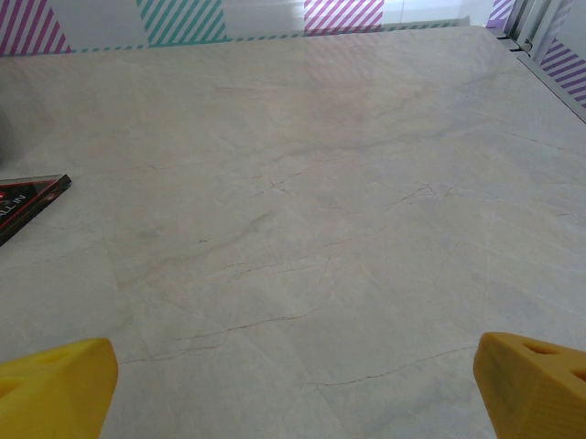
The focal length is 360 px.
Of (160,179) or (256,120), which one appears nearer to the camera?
(160,179)

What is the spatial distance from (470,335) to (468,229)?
67 mm

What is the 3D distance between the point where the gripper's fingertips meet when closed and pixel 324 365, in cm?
7.6

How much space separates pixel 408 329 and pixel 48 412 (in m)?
0.146

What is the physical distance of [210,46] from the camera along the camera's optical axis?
37.4cm

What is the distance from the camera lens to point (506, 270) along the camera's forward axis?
0.190 m

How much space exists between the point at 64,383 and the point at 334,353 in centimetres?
11.6

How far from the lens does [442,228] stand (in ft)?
0.688

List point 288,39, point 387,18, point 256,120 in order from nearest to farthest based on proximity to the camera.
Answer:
point 256,120 → point 288,39 → point 387,18

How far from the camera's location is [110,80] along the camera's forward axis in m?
0.333

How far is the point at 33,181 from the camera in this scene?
237mm

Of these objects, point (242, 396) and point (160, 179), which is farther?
point (160, 179)

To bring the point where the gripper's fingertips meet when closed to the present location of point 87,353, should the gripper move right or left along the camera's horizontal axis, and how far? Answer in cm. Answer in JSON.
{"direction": "left", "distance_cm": 4.8}

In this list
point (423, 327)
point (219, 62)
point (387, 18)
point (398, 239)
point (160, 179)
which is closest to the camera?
point (423, 327)

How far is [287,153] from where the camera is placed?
0.257 meters

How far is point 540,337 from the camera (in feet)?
0.546

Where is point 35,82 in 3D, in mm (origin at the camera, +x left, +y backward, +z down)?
(239, -336, -130)

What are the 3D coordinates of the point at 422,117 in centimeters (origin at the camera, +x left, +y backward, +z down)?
(-10.5, -28.1, -8.1)

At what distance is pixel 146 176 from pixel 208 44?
0.203 meters

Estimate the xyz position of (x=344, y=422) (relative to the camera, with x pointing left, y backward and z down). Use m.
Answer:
(-0.023, -0.146, 0.082)

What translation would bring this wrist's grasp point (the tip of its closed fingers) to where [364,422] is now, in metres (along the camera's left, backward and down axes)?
(-0.030, -0.053, 0.047)

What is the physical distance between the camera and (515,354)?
77mm

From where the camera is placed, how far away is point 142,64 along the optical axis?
354 mm

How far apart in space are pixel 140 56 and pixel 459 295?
14.41 inches

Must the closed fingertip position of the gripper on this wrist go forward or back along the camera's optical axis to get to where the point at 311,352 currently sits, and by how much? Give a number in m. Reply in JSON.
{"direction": "forward", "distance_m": 0.072}

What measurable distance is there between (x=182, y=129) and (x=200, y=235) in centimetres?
11.0

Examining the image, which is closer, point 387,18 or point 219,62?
point 219,62
